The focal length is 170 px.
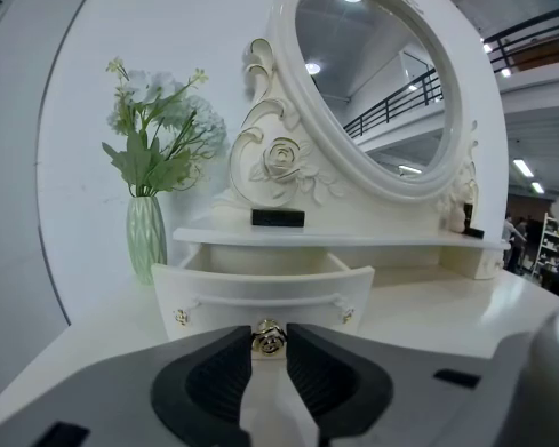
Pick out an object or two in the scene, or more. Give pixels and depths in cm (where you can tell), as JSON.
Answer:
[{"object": "small black box", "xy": [277, 216], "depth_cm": 20.0}, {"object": "gold knob", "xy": [268, 338], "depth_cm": 9.3}, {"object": "oval mirror", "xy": [380, 70]}]

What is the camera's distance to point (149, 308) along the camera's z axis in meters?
0.16

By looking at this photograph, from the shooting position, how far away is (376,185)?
0.30 meters

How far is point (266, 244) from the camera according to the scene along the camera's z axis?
6.29 inches

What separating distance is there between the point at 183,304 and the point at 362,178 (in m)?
0.32

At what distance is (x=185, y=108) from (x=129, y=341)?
0.855ft

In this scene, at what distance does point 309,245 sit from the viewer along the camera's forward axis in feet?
0.55

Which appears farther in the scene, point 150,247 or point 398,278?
point 398,278

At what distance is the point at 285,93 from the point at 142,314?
1.246 feet

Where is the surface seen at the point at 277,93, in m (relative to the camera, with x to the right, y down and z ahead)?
(-0.001, -0.219, 0.255)

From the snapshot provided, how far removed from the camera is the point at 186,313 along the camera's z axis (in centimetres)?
10.3

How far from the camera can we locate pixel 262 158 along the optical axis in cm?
26.7

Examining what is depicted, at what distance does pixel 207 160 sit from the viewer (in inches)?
8.75

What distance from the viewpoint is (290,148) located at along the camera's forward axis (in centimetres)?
26.2

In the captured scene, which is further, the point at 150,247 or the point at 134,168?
the point at 150,247

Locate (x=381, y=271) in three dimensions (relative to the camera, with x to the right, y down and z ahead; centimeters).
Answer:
(20.5, 9.2, 31.2)

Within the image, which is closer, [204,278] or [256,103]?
[204,278]

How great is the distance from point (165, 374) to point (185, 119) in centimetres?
24.8
